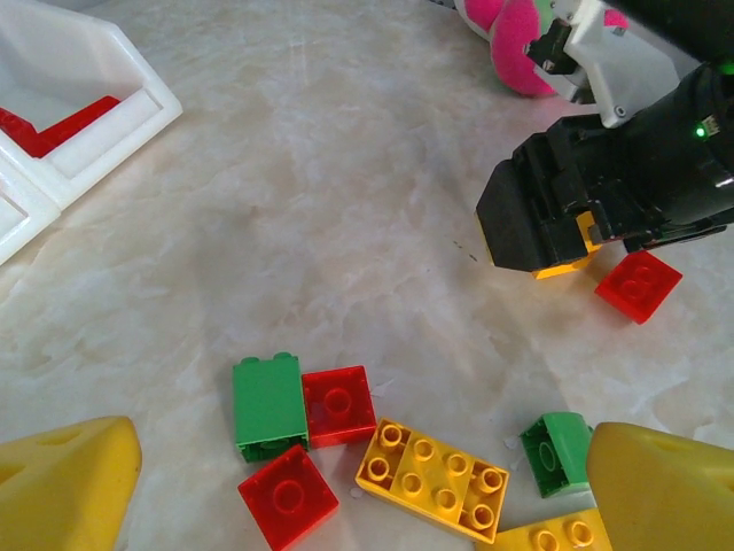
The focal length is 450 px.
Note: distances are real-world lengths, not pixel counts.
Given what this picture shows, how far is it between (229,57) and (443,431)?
1.287ft

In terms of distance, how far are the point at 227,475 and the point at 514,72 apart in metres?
0.380

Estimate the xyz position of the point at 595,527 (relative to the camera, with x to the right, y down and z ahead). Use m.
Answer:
(0.101, 0.106, 0.191)

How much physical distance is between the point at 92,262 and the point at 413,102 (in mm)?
290

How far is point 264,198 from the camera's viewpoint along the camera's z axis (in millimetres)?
325

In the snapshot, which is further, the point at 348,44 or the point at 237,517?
the point at 348,44

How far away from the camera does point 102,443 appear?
83 mm

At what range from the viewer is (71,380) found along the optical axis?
0.782ft

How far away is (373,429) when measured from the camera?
0.692ft

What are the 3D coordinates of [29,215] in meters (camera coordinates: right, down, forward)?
(-0.192, -0.037, 0.259)

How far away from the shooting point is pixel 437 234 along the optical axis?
12.30 inches

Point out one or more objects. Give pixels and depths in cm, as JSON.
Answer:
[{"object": "red brick", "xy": [638, 285], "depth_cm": 26.8}, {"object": "long yellow brick", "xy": [434, 478], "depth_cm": 20.0}, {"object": "green brick", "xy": [268, 405], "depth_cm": 20.4}]

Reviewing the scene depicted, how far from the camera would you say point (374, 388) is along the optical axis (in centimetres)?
24.5

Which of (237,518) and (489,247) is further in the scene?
(489,247)

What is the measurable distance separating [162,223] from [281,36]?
0.890 ft

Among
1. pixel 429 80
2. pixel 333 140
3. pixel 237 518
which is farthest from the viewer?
pixel 429 80

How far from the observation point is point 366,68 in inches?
17.13

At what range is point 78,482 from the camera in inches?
2.99
